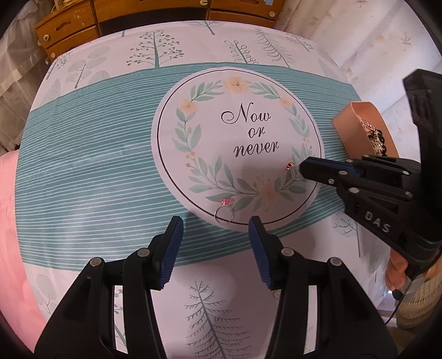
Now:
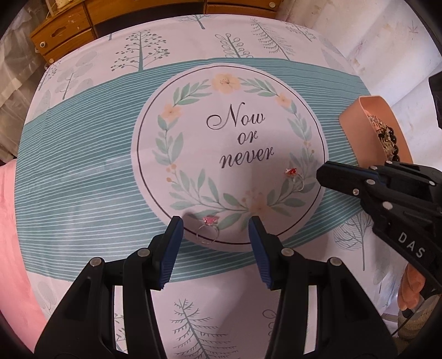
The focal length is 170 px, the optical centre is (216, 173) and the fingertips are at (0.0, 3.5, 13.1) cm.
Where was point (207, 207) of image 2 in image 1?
[223, 191]
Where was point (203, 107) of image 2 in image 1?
[217, 104]
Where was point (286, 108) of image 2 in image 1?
[287, 110]
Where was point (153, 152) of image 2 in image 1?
[173, 140]
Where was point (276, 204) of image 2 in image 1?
[282, 190]
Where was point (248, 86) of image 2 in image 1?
[255, 89]
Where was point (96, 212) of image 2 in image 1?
[111, 196]
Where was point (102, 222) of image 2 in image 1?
[118, 206]
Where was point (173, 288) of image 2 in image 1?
[190, 270]
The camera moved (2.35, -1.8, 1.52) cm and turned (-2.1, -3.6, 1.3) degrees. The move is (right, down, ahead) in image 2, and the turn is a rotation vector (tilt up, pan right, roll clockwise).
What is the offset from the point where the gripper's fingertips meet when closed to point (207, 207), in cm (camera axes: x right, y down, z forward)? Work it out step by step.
Match in image 1: (223, 191)
Lens distortion: small
With the camera's turn undone = (223, 191) rotated by (2.1, 3.6, -1.3) degrees = (234, 185)
Parallax in x = 234 - 207 = 27 px
Pixels from centre = 234 - 216 = 18 px
Depth = (focal length * move right - pixels from centre * move ahead) / parallax = (170 * 2.35 - 18 * 1.52) / 27 = (399.5 - 27.36) / 27 = 372.14 / 27 = 13.8 cm
Right of the camera = (x - centre x) * depth / focal length = (207 - 216) * 13.8 / 170 = -0.7 cm
Down from the camera = (y - centre y) * depth / focal length = (207 - 173) * 13.8 / 170 = 2.8 cm
Offset = (right, down, depth) - fingertips = (-0.7, 2.8, 13.8) - (0.0, 3.5, 13.1) = (-0.7, -0.7, 0.7) cm
Would the fingertips close on that exact spot? maybe
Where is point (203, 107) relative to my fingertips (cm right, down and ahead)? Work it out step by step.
Match in image 1: (217, 104)
Lens distortion: small
With the camera's turn undone = (217, 104) rotated by (2.1, 3.6, -1.3) degrees = (226, 96)
Parallax in x = 226 - 203 = 23 px
Pixels from centre = 226 - 216 = 10 px
Depth = (focal length * move right - pixels from centre * move ahead) / parallax = (170 * 2.35 - 10 * 1.52) / 23 = (399.5 - 15.2) / 23 = 384.3 / 23 = 16.7 cm
Right of the camera ≈ -1.4 cm
Down from the camera ≈ -6.8 cm
Offset = (right, down, depth) - fingertips = (-1.4, -6.8, 16.7) - (0.0, 3.5, 13.1) = (-1.4, -10.3, 3.6) cm
Would the fingertips close on that exact spot? no
